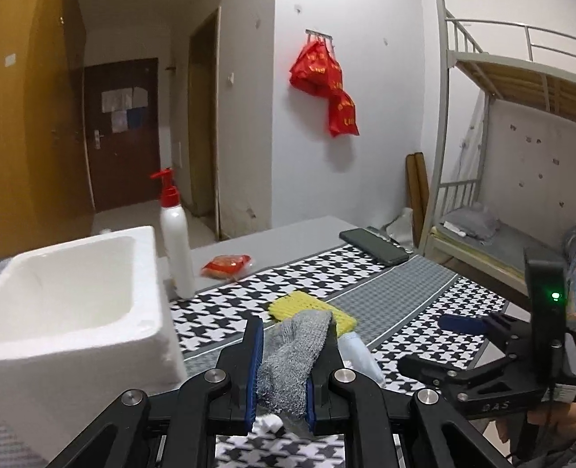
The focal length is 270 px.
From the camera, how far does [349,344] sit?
28.1cm

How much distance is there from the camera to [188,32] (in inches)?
86.97

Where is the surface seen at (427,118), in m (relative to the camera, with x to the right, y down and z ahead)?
(1.292, -1.082, 2.134)

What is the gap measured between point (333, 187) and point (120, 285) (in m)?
1.642

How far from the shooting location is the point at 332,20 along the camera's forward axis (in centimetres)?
130.6

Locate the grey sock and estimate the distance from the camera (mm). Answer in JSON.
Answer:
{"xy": [292, 361], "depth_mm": 82}

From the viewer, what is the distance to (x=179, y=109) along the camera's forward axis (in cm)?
277.3

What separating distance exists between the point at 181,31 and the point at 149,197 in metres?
2.323

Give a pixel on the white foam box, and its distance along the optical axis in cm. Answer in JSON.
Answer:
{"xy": [68, 294], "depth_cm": 22.0}

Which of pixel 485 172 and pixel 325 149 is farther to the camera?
pixel 485 172

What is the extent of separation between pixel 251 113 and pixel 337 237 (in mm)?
1202

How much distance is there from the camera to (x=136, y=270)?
17.8 cm

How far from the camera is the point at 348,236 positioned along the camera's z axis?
2.016ft

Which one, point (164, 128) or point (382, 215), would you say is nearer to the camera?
point (382, 215)

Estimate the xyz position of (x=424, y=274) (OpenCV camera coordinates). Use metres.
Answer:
(0.274, 0.076, 0.495)

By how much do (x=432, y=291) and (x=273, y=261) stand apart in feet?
1.006

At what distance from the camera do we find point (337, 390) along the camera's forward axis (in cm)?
7.0

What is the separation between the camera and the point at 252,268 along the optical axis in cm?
49.8

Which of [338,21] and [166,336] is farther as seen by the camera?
[338,21]
